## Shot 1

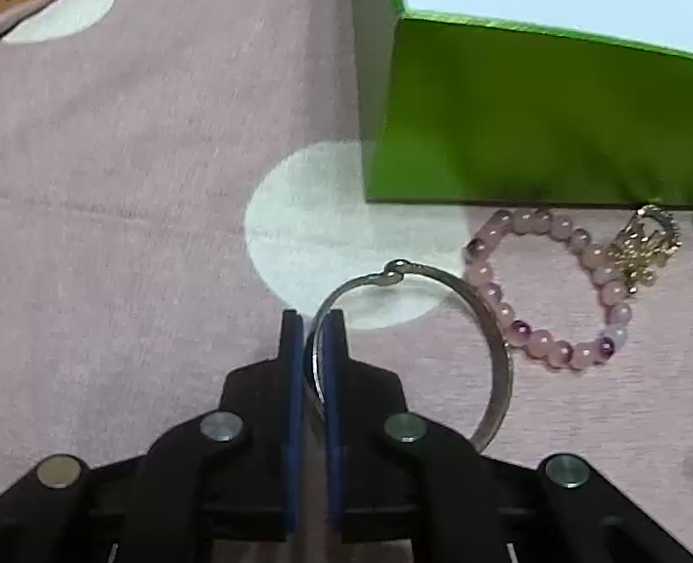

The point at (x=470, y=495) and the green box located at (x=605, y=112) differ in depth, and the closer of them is the point at (x=470, y=495).
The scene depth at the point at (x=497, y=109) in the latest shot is 13.1 cm.
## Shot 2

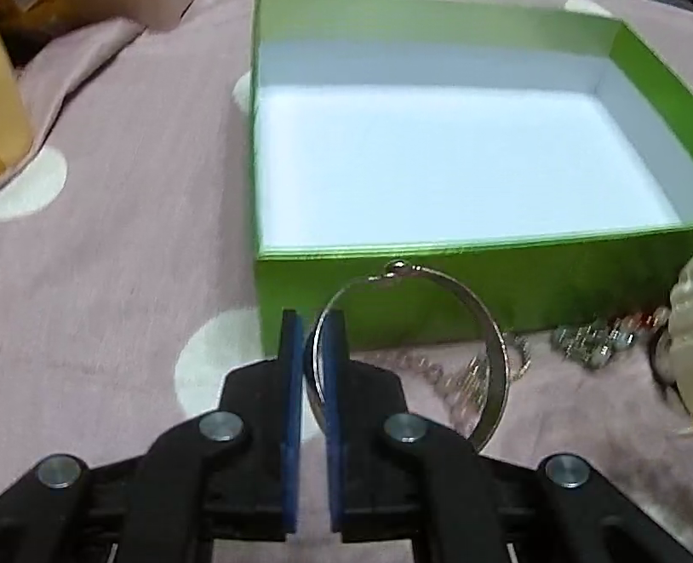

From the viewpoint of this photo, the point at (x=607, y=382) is 23.5 cm away.
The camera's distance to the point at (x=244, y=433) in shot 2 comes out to 8.1 cm.
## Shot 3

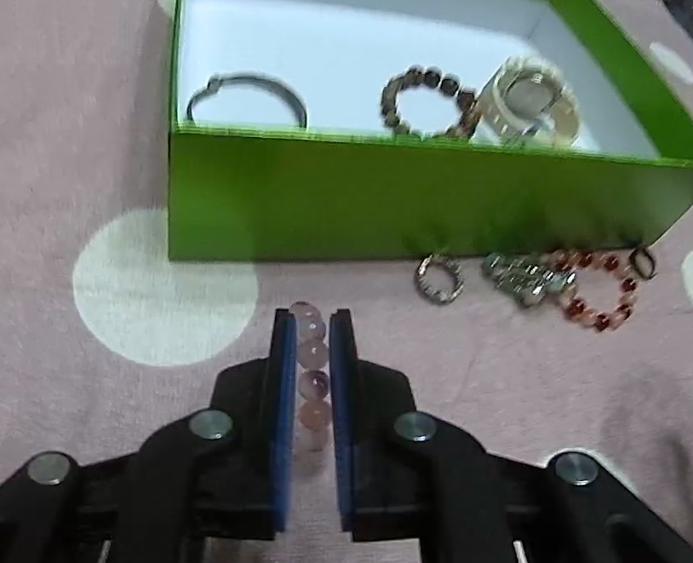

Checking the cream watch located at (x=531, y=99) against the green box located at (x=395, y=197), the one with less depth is the green box.
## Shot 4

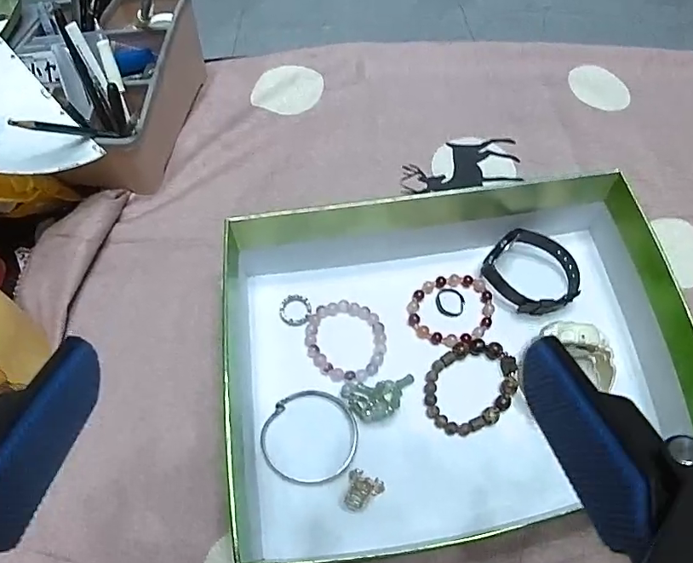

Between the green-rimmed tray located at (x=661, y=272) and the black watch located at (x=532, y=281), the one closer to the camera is the green-rimmed tray.
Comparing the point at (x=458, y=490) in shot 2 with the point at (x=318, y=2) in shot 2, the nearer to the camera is the point at (x=458, y=490) in shot 2.
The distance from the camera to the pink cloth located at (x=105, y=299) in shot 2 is 23.5 cm.
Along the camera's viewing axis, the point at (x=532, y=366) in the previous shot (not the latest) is 22.0 cm out.
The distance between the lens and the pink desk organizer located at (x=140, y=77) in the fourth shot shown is 39.7 cm.
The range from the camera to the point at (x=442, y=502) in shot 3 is 6.9 cm.
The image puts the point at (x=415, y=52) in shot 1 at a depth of 11.3 cm.
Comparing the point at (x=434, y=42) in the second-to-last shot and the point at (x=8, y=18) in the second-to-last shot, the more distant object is the point at (x=434, y=42) in the second-to-last shot.
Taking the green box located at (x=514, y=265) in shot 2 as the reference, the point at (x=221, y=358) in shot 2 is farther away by 3.4 cm.
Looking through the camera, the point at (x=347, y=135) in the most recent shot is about 44.6 cm away.
